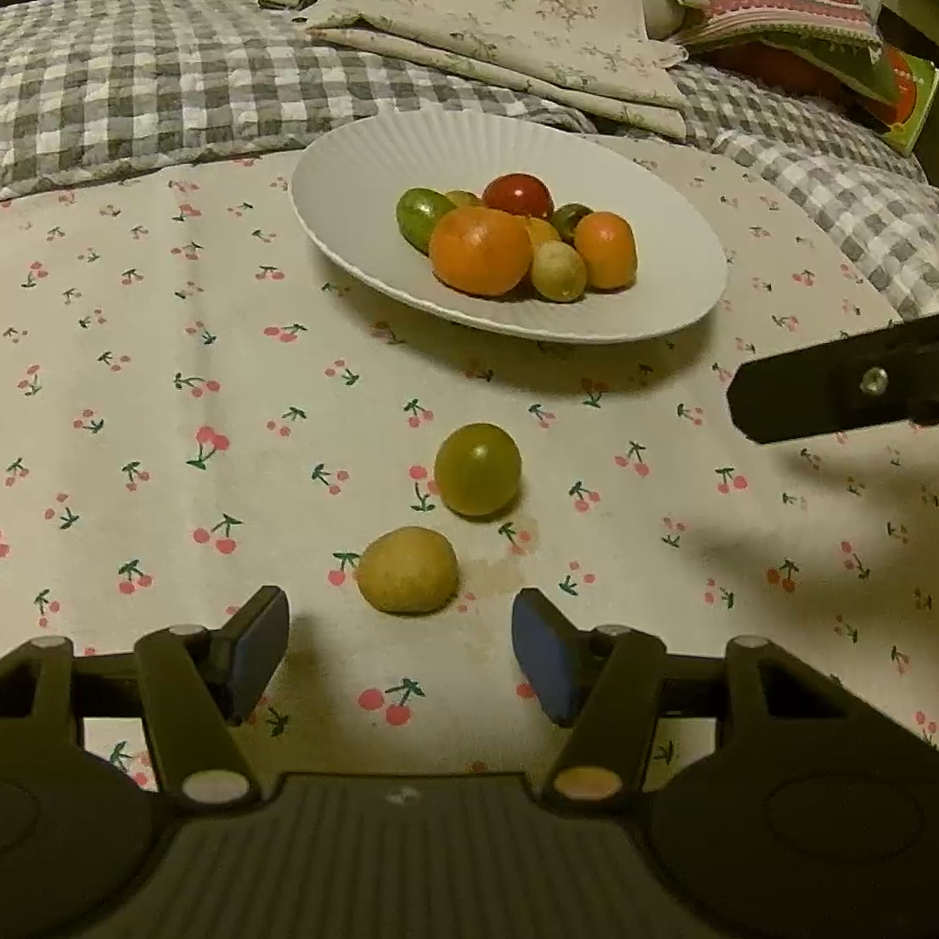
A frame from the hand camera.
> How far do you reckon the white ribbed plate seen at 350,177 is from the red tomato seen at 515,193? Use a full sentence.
A string stretched from the white ribbed plate seen at 350,177 to the red tomato seen at 515,193 would measure 0.082 meters.
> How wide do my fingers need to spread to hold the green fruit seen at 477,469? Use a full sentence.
A grasp on the green fruit seen at 477,469 requires a jaw opening of about 0.027 meters.
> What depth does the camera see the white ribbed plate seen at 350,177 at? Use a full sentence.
The depth of the white ribbed plate seen at 350,177 is 0.293 meters.
